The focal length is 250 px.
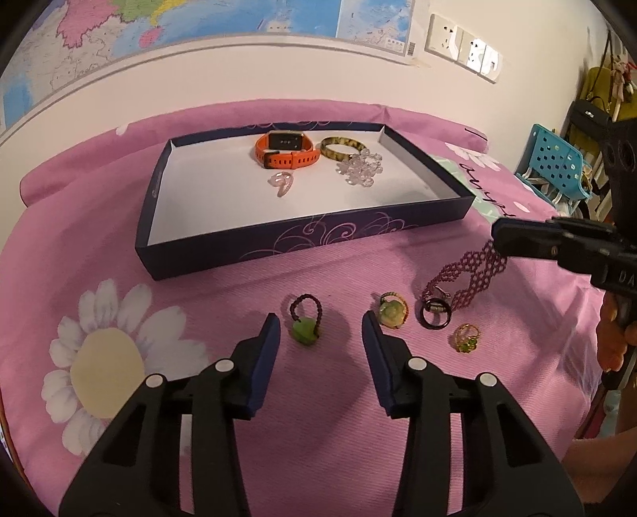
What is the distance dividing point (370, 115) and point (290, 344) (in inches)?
15.39

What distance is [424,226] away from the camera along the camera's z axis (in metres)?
0.211

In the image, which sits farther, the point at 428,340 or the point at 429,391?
the point at 428,340

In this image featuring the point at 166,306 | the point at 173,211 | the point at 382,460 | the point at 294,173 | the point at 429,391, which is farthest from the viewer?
the point at 294,173

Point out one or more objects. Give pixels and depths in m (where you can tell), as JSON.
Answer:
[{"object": "orange watch", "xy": [284, 151]}, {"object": "gold ring", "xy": [466, 338]}, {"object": "purple beaded bracelet", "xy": [466, 274]}, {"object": "dark blue tray", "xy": [302, 242], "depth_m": 0.168}, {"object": "black ring", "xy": [434, 314]}, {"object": "pale rose ring", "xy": [392, 312]}]

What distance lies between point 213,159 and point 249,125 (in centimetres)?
6.1

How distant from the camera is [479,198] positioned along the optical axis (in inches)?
10.84

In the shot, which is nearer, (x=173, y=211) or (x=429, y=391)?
(x=429, y=391)

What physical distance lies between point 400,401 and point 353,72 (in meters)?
0.431

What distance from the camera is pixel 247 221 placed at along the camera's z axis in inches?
7.22

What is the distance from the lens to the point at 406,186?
10.03 inches

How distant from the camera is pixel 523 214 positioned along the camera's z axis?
27.8 centimetres

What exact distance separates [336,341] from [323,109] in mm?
345

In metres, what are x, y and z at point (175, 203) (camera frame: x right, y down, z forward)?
(-0.128, -0.048, 0.186)

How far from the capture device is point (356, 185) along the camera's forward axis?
9.39 inches

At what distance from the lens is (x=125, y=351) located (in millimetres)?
102

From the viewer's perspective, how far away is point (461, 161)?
0.354 meters

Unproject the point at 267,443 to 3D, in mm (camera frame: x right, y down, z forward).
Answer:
(-25, 89, 89)
